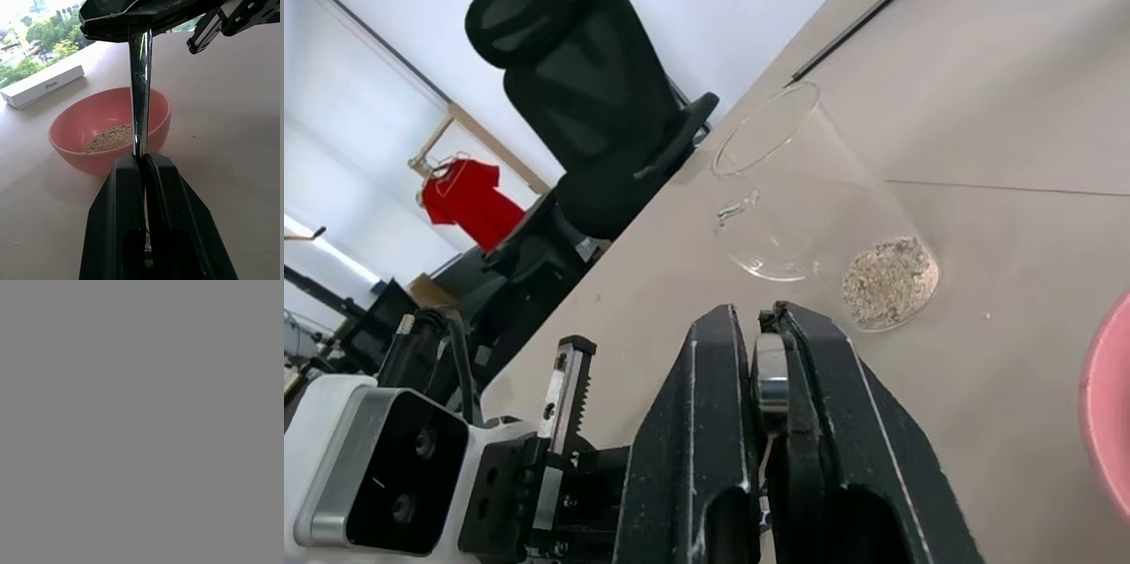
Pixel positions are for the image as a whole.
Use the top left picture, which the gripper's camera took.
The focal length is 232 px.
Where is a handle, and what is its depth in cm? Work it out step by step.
Location: (139, 88)
Edges: (140, 33), (140, 158)
Span in the image = 158 − 33 = 125 px
Real span ≈ 5.2 cm
Depth = focal length × real span ÷ span in the image = 232 × 5.2 ÷ 125 = 9.7 cm
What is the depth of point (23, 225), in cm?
21.4
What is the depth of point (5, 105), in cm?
52.0
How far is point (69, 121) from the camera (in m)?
0.279
